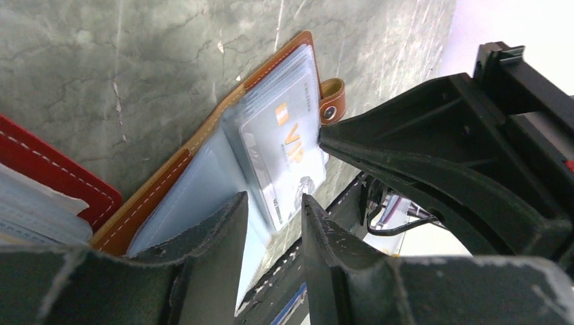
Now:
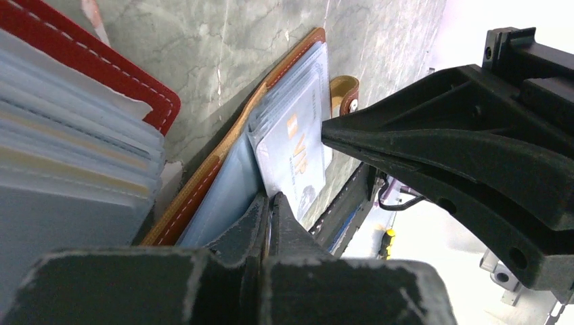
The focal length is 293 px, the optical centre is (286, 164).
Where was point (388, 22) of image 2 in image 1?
[372, 37]
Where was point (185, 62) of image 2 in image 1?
[57, 74]
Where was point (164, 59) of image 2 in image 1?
[19, 69]
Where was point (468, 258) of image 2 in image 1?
hidden
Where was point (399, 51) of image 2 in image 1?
[391, 68]
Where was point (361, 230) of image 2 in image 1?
hidden
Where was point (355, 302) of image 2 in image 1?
on the gripper
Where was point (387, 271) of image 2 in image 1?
on the gripper
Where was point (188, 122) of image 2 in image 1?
[71, 143]
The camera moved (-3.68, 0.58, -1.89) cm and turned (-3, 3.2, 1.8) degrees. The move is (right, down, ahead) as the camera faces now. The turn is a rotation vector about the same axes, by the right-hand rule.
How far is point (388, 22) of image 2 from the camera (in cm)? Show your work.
In image 1: (372, 37)
Lens distortion: small
Without the rotation = (372, 37) rotated by (3, -3.2, -1.8) degrees = (352, 18)
Disparity in x = 352 - 388 = -36 px
Pixels from centre = 352 - 286 = 66 px
Depth = (focal length * move right - pixels from centre * move ahead) / disparity = (293 * (-3.68) - 66 * (-1.89)) / (-36) = (-1078.24 - (-124.74)) / (-36) = -953.5 / (-36) = 26.5 cm
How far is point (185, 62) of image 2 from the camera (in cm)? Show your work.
In image 1: (57, 74)
Lens distortion: small
Without the rotation = (57, 74) rotated by (3, -3.2, -1.8) degrees = (22, 60)
Disparity in x = 22 - 185 = -163 px
Pixels from centre = 22 - 286 = -264 px
Depth = (focal length * move right - pixels from centre * move ahead) / disparity = (293 * (-3.68) - (-264) * (-1.89)) / (-163) = (-1078.24 - 498.96) / (-163) = -1577.2 / (-163) = 9.7 cm
